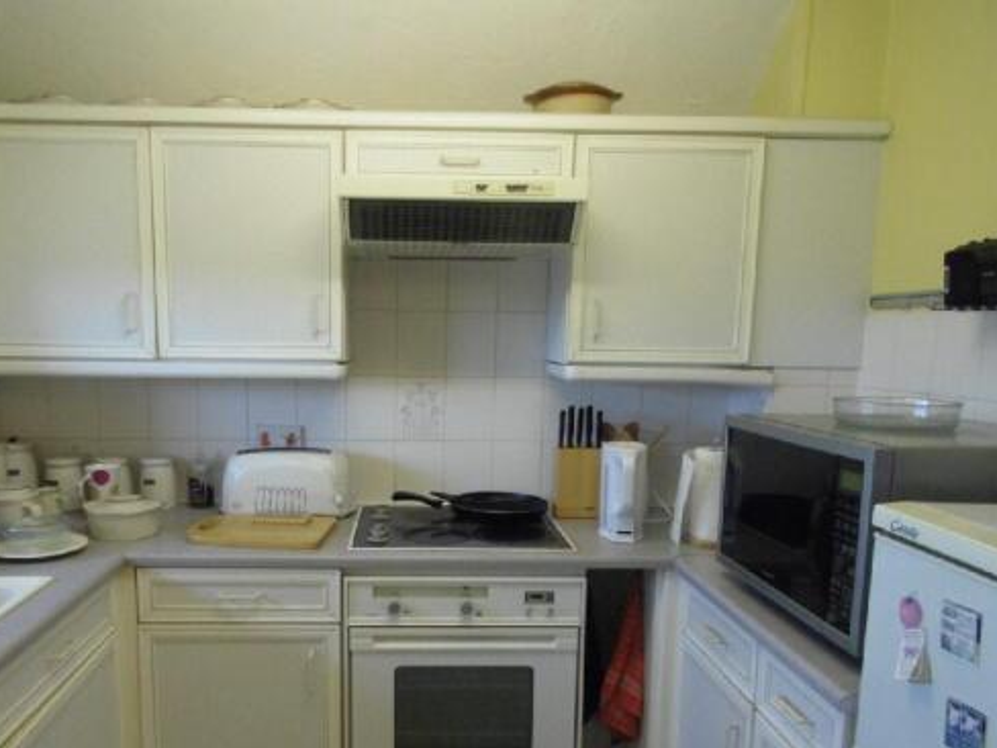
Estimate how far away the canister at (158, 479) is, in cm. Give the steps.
Endpoints: (165, 457), (165, 508)
True span ~ 15.8 cm
Span in pixels = 508 - 457 = 51 px
Focal length ~ 760 px
Depth = focal length * true span / span in pixels = 760 * 15.8 / 51 = 235.5 cm
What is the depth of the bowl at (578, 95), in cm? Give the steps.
Endpoints: (523, 97), (622, 97)
True span ~ 27.3 cm
Span in pixels = 622 - 523 = 99 px
Depth = focal length * true span / span in pixels = 760 * 27.3 / 99 = 209.6 cm
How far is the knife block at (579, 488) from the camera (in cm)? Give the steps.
Endpoints: (577, 447), (574, 519)
True span ~ 21.1 cm
Span in pixels = sqrt((577 - 574)**2 + (519 - 447)**2) = 72 px
Depth = focal length * true span / span in pixels = 760 * 21.1 / 72 = 222.7 cm
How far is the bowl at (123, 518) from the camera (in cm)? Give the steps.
Endpoints: (86, 523), (162, 515)
True span ~ 20.8 cm
Span in pixels = sqrt((162 - 86)**2 + (523 - 515)**2) = 76 px
Depth = focal length * true span / span in pixels = 760 * 20.8 / 76 = 208.0 cm
